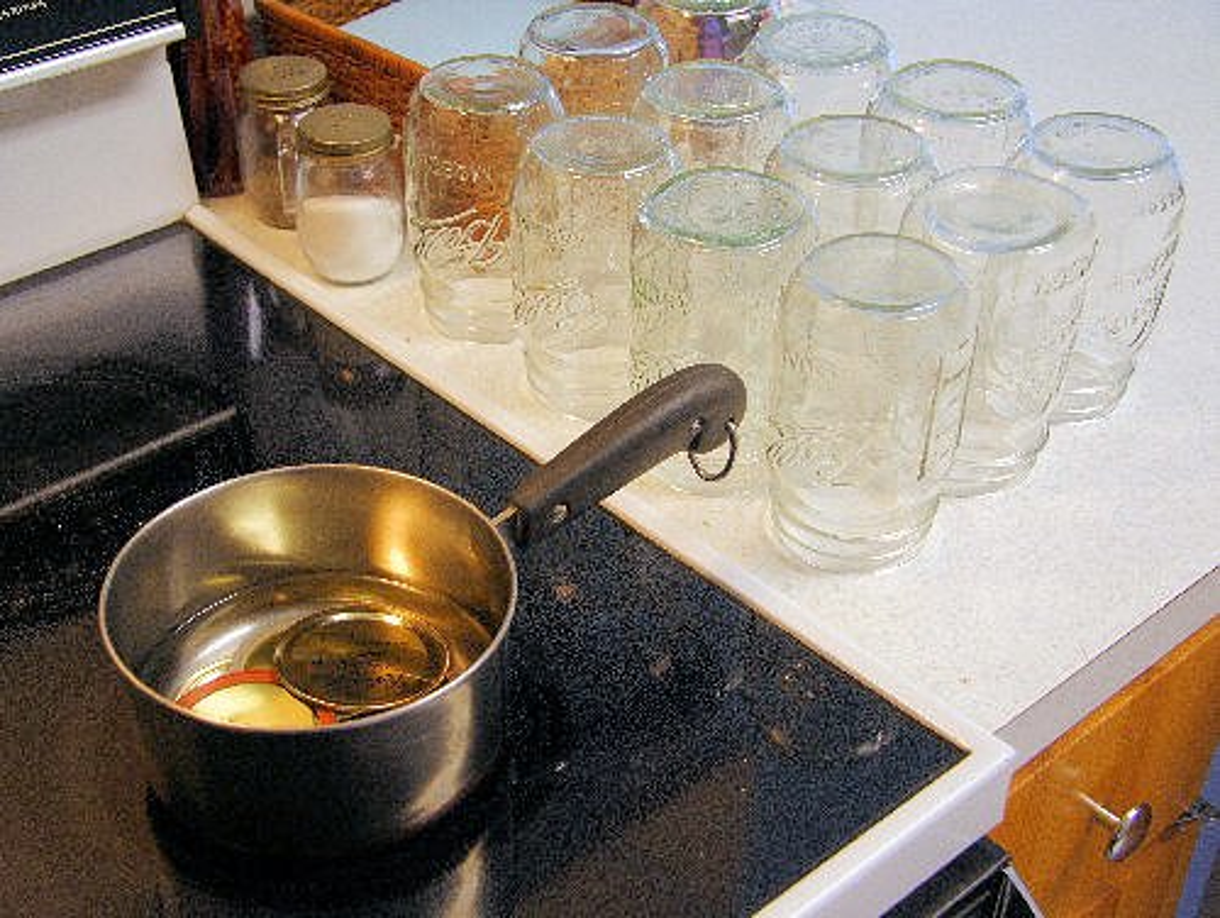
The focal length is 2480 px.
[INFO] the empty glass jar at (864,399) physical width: 3.2 in.
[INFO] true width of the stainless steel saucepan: 6.0 in.
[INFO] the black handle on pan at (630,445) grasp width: 1.0 in.
